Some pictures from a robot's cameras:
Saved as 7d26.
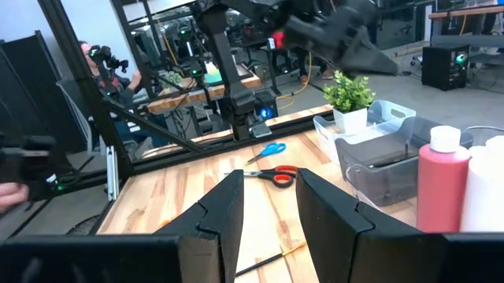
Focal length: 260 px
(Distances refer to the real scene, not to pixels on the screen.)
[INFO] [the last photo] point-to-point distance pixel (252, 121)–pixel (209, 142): 15.6 centimeters
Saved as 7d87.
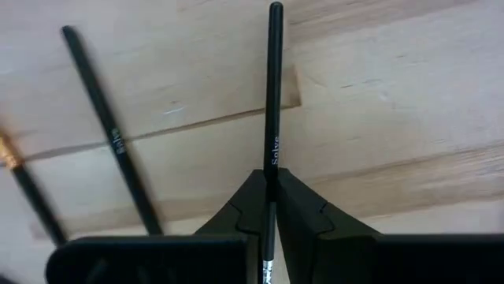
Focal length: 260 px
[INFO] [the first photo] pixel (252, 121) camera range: 83.5 centimeters
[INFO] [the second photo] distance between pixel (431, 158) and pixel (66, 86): 18.3 centimeters
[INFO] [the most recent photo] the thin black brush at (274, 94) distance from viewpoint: 10.4 centimeters
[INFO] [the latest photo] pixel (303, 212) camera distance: 6.9 centimeters
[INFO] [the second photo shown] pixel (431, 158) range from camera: 11.9 centimeters
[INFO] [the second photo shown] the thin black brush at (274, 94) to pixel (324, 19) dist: 4.1 centimeters
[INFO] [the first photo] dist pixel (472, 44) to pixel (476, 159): 358.3 centimeters
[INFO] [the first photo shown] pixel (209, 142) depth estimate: 85.0 centimeters
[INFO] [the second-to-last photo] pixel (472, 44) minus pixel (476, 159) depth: 256.9 centimeters
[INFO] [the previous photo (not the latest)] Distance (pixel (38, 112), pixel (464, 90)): 521.6 centimeters
